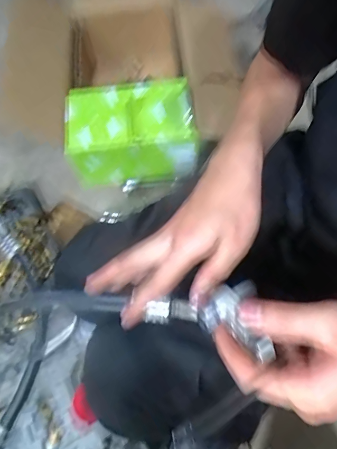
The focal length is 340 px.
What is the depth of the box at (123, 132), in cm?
82.0
